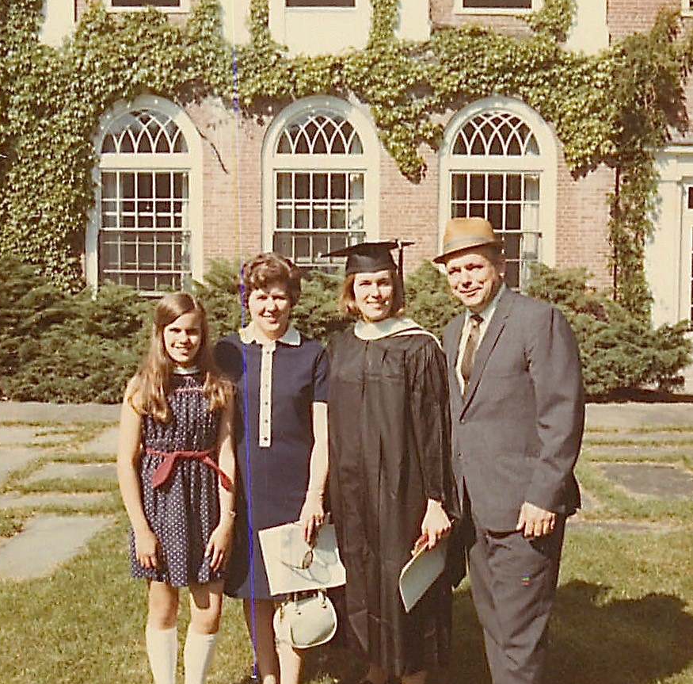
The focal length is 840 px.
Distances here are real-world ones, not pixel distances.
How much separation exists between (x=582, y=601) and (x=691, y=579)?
0.49 meters

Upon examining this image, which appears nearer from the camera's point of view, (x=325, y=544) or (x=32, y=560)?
(x=325, y=544)

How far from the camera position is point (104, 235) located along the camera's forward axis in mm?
4167

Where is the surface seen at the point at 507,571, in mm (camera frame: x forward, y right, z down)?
(2175, 414, 592)

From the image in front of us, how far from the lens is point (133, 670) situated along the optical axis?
2.55 meters

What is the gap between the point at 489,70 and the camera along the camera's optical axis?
465 centimetres

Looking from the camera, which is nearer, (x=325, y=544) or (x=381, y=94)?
(x=325, y=544)

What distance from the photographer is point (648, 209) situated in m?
3.76

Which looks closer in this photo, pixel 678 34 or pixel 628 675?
pixel 628 675

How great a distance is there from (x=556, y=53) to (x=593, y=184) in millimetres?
708

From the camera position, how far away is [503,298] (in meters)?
2.17

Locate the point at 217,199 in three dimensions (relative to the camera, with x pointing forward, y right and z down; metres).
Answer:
(4.13, -0.63, -0.70)

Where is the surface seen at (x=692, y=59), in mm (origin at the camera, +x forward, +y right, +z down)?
(3833, 1569, -1279)

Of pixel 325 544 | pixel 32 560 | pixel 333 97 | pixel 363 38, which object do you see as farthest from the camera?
pixel 333 97

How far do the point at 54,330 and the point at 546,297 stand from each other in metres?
2.28

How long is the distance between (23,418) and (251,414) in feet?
5.37

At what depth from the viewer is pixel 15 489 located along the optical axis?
3.75 meters

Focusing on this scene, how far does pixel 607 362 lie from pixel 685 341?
2.04ft

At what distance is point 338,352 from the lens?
2291mm

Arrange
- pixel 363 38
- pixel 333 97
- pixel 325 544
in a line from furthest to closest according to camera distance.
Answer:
1. pixel 333 97
2. pixel 363 38
3. pixel 325 544

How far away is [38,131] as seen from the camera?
426 centimetres

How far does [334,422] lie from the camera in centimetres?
227

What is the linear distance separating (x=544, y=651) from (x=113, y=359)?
222 cm
